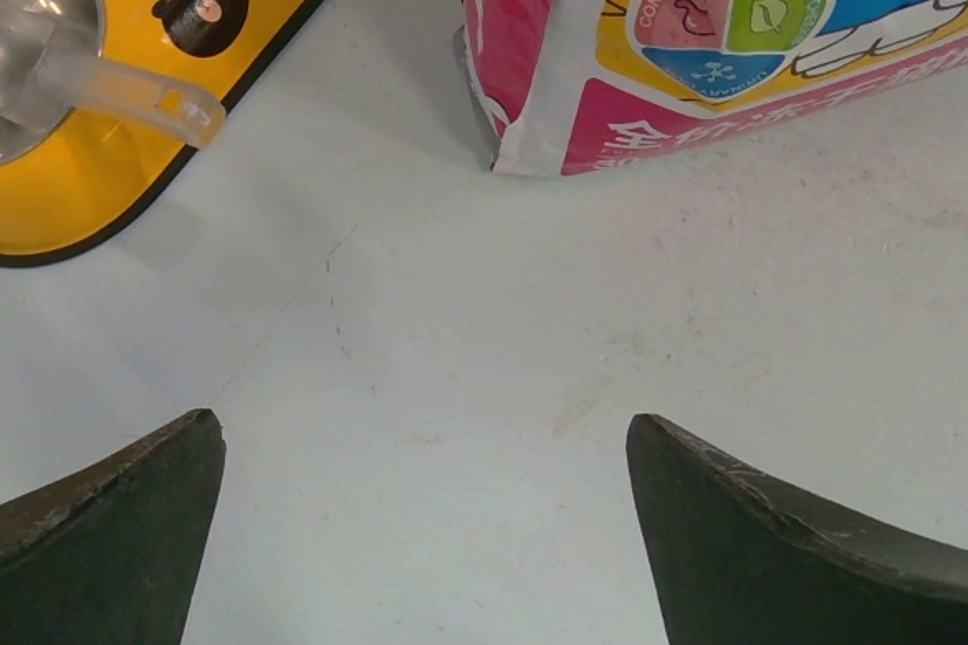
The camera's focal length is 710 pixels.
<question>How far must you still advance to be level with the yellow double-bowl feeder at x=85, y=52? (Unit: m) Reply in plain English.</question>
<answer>I'd say 0.265 meters.</answer>
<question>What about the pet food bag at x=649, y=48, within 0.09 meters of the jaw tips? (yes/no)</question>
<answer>No</answer>
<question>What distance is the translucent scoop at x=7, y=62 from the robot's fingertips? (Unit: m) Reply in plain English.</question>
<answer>About 0.422 meters straight-line.</answer>
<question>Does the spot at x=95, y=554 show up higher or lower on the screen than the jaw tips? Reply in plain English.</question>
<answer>In the picture, the spot at x=95, y=554 appears lower than the jaw tips.</answer>
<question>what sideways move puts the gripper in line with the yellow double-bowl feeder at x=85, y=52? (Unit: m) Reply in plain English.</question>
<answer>I'd say 0.173 meters left.</answer>
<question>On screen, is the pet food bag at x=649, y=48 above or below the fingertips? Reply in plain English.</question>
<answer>In the 2D image, the pet food bag at x=649, y=48 is above the fingertips.</answer>
